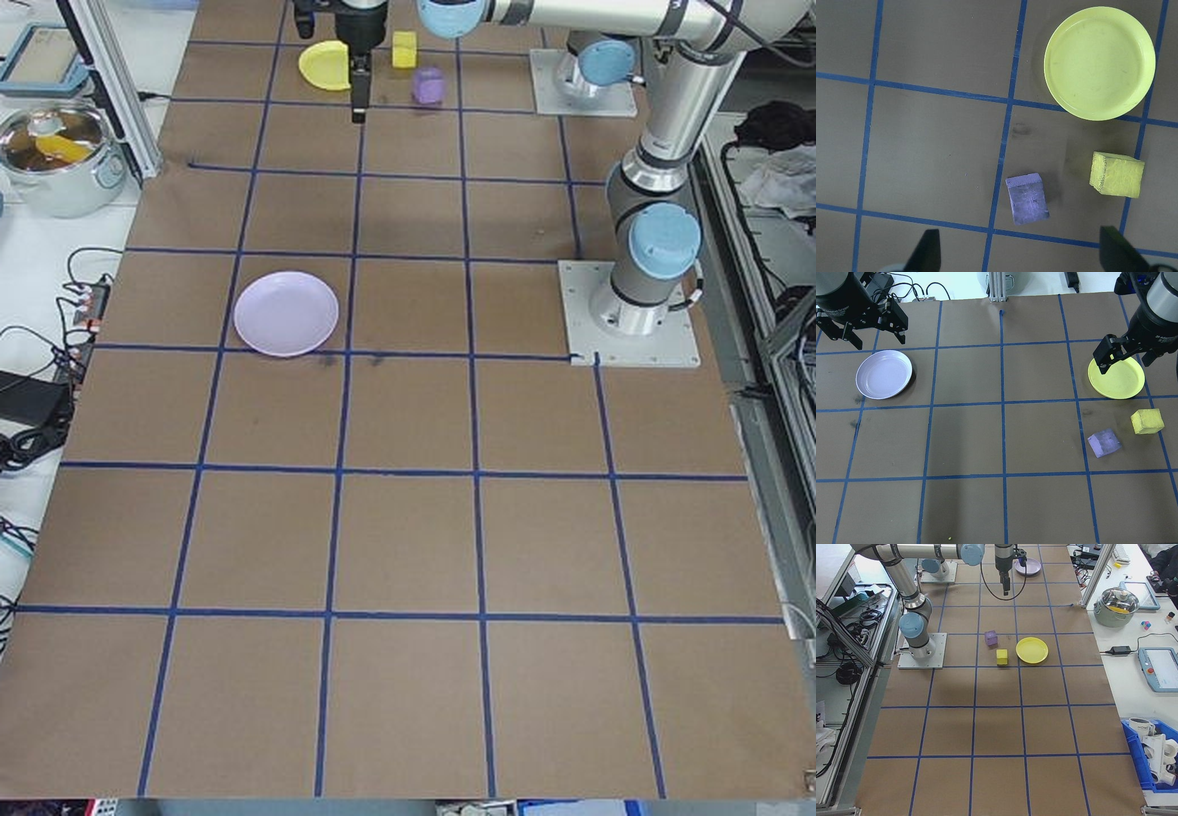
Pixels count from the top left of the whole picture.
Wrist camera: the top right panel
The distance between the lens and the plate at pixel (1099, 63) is 447 mm.
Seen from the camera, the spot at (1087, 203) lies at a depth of 475 mm.
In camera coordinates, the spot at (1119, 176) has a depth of 409 mm.
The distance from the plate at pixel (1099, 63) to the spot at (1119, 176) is 193 mm.
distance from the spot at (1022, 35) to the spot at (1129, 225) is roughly 390 mm
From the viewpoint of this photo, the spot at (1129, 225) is 479 mm away.
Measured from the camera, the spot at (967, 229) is 483 mm away.
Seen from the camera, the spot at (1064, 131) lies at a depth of 462 mm.
